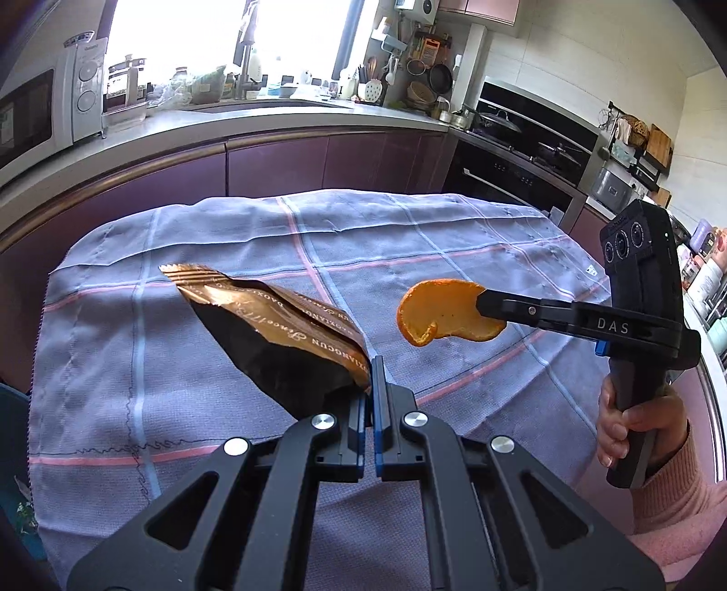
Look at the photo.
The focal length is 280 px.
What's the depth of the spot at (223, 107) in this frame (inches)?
29.2
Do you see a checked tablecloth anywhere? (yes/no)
Yes.
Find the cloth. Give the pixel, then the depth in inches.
(226, 237), 10.2 inches
